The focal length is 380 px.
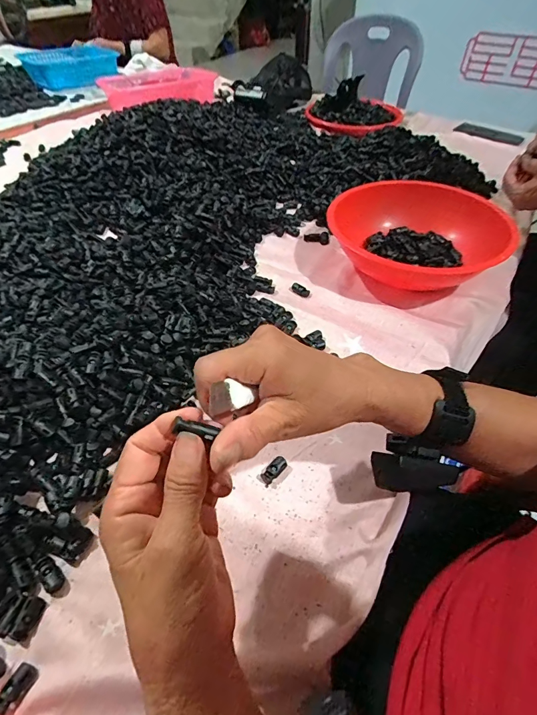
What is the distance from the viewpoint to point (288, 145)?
834mm

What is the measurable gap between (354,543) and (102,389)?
0.277 m

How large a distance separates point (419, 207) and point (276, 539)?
1.702 feet

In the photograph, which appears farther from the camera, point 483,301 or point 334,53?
point 334,53

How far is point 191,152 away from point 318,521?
0.624m

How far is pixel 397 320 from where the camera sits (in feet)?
1.596

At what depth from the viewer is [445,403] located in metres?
0.287

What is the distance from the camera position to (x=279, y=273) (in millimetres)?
564

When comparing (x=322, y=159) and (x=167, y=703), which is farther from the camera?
(x=322, y=159)

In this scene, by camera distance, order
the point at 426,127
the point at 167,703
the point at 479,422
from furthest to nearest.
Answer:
the point at 426,127 > the point at 479,422 > the point at 167,703

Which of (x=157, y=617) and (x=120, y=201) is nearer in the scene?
(x=157, y=617)

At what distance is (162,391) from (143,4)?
1.574 meters

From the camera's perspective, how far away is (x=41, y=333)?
0.431 meters

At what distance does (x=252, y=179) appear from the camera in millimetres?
711

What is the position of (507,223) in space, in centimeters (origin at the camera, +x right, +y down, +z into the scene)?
(33.8, -18.9, 53.2)

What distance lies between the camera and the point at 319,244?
0.615 m

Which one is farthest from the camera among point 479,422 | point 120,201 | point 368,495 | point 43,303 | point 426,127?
point 426,127

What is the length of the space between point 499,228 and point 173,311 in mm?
459

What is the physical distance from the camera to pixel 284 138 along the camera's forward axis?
0.861 meters

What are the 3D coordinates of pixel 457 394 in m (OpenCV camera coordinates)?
(0.148, 0.029, 0.295)

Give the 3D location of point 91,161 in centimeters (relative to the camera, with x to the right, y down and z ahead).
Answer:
(-32.6, -36.1, 69.3)

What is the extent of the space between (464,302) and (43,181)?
741 mm

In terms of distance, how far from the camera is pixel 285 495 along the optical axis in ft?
1.140
